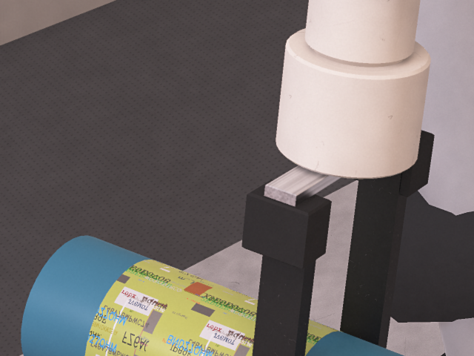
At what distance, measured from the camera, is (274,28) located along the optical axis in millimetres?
3849

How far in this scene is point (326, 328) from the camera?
3.088ft

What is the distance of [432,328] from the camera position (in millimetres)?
1463

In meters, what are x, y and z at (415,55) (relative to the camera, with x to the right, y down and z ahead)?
(0.079, -0.054, 0.867)

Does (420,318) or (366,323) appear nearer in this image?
(366,323)

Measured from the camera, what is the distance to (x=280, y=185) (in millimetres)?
847

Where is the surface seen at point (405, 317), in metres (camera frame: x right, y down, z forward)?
(0.109, 0.090, 1.265)

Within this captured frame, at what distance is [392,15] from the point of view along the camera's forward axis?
2.751 feet

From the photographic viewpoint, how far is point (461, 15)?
3.820 feet

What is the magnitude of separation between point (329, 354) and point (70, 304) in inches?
5.41

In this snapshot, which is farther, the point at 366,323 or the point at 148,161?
the point at 148,161

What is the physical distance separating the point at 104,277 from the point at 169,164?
100.35 inches

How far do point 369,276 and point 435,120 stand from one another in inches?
10.40

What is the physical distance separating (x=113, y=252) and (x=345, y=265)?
58.5cm

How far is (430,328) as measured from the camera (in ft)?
4.800

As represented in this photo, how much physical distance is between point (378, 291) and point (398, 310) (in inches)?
12.06

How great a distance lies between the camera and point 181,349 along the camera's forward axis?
94.0 centimetres

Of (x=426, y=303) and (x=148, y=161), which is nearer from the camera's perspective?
(x=426, y=303)

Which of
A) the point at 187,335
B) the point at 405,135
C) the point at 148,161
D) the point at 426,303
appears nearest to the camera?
the point at 405,135

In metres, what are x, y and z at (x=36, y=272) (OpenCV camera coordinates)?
(-0.341, 0.161, 3.331)

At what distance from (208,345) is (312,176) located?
0.120m

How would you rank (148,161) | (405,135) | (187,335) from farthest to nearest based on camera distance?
(148,161) → (187,335) → (405,135)

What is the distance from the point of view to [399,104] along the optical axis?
85.1cm
